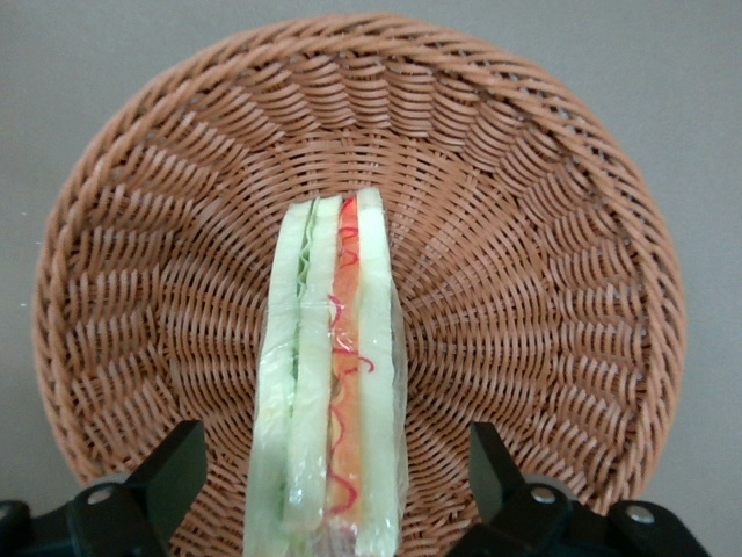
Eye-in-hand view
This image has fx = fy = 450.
Q1. I want a half-size crop that excludes the part of the round woven wicker basket at pixel 546,290. Which half do I discard, left or right?
A1. right

Q2. If you covered the left half of this photo with your hand, would most of the round woven wicker basket at pixel 546,290 still be visible?
A2. yes

